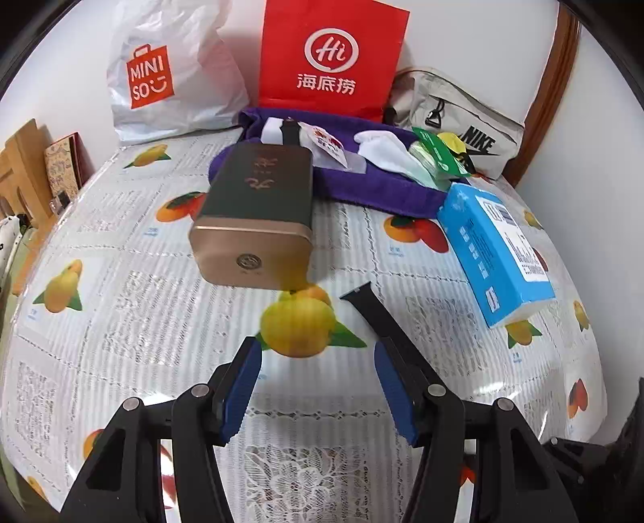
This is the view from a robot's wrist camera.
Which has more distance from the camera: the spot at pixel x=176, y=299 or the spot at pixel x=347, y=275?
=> spot at pixel x=347, y=275
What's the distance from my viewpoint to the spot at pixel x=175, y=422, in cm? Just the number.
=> 5.6
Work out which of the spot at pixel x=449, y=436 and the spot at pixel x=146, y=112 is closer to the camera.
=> spot at pixel x=449, y=436
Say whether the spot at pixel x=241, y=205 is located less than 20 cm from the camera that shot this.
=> Yes
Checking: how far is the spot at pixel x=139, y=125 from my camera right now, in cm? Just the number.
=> 27.0
